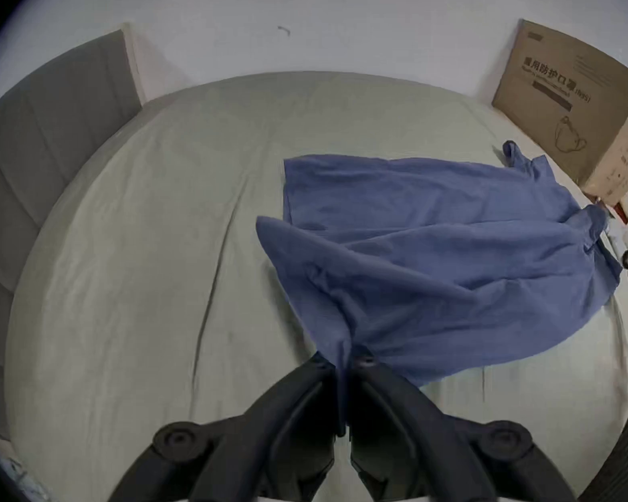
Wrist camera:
Of pixel (x=210, y=267) and pixel (x=191, y=404), the one sitting further away is pixel (x=210, y=267).
Relative to the camera, pixel (x=491, y=420) sits at a depth of 114mm.
When pixel (x=154, y=251) and pixel (x=508, y=345) are compared by camera distance, the farther is pixel (x=154, y=251).
The z-distance from the camera to pixel (x=244, y=237) is 223mm.
